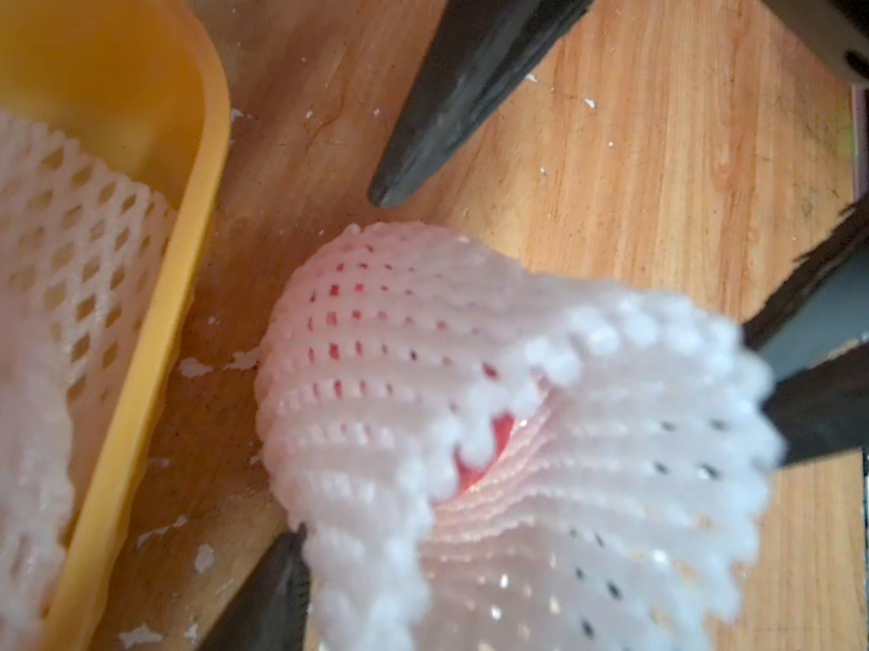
**What's the horizontal offset of the yellow tray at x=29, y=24 from the tool tip in this view in mm? Number only. Positive means right.**
-118

**From the gripper's perspective, how far above or below its aim is the yellow tray in mm? Number only. Use signs: + is down.**
-72

**Approach-axis distance from fingertips to the yellow tray, please. (Unit: mm) Number only.**
105

